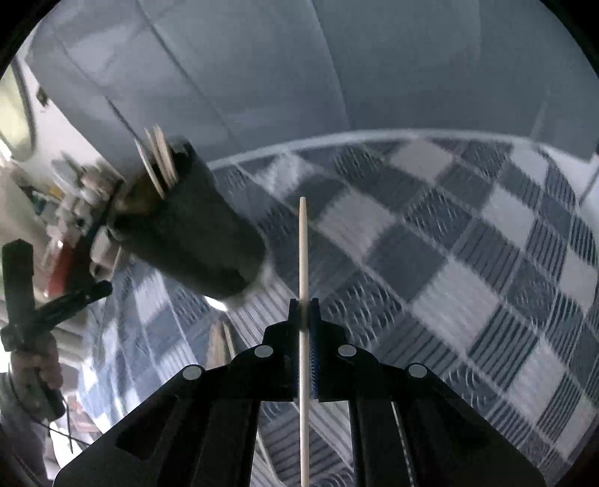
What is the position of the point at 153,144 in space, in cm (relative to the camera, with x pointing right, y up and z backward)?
(-14.2, 10.2, -17.5)

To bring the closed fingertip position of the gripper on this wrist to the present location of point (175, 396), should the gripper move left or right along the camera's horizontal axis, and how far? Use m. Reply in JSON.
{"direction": "left", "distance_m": 0.041}

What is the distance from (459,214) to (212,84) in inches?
15.25

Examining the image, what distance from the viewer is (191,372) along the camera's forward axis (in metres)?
0.066

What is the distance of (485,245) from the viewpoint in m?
0.201

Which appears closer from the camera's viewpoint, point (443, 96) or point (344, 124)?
point (443, 96)

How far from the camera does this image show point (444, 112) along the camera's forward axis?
250 mm

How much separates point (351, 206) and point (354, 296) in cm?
11.5

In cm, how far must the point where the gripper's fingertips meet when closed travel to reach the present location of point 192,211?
10.8

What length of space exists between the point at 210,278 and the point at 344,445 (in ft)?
0.683

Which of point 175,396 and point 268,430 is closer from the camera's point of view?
point 175,396

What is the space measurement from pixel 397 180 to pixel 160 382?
1.422 ft

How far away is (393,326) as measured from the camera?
20.1 centimetres

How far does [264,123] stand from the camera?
0.337m

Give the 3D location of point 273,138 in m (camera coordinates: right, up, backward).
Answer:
(-0.044, 0.192, -0.365)

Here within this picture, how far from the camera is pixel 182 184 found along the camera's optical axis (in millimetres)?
146

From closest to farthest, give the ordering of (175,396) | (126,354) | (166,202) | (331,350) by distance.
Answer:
1. (175,396)
2. (331,350)
3. (166,202)
4. (126,354)

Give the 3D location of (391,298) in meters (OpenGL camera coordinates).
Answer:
(0.093, -0.049, -0.215)

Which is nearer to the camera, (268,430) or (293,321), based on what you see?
(293,321)

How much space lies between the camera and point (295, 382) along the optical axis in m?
0.072

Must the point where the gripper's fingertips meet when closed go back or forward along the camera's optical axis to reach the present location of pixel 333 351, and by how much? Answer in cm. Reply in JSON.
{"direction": "back", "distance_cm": 4.5}

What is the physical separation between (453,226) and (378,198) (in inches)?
4.01

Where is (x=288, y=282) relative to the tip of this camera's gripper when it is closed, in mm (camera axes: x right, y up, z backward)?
(-13, -1, -132)

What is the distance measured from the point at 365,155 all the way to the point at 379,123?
0.061 m

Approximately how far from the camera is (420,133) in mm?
299

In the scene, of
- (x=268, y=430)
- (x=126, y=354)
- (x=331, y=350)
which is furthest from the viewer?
(x=126, y=354)

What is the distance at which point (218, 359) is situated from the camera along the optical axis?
0.774ft
